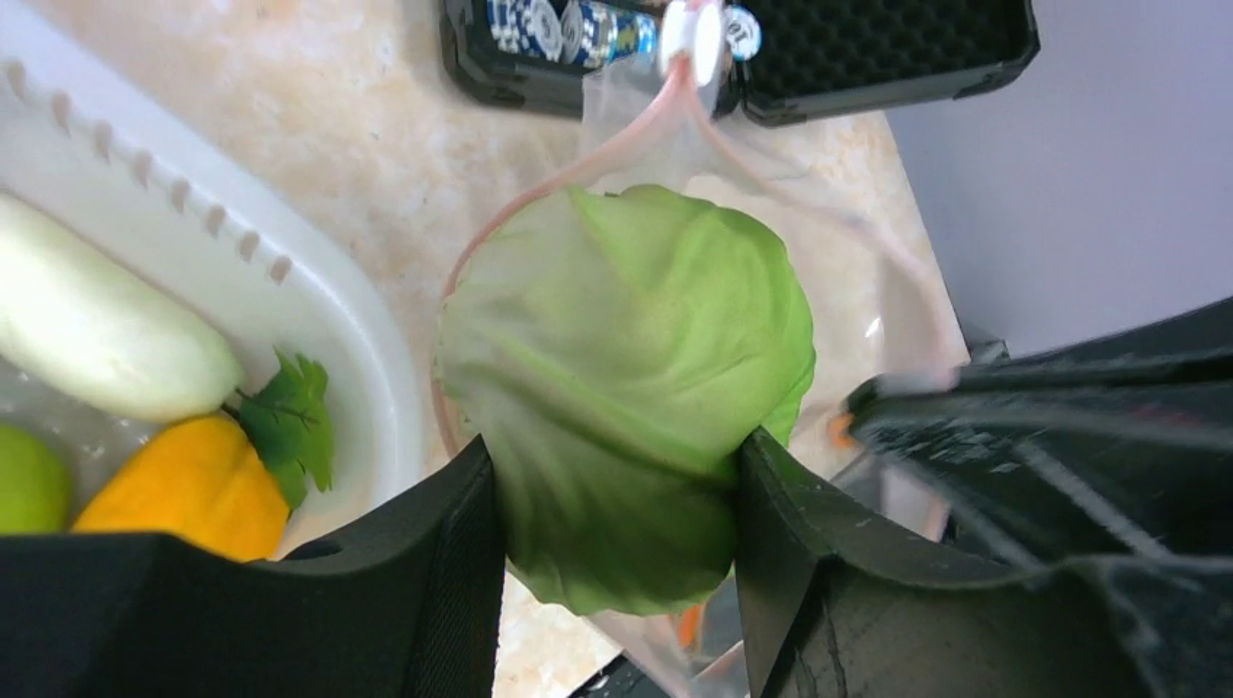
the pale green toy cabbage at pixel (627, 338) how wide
About 2.4 in
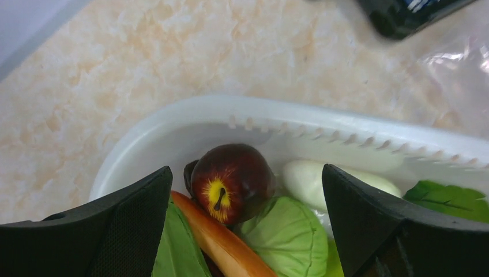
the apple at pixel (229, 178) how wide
About 2.7 in
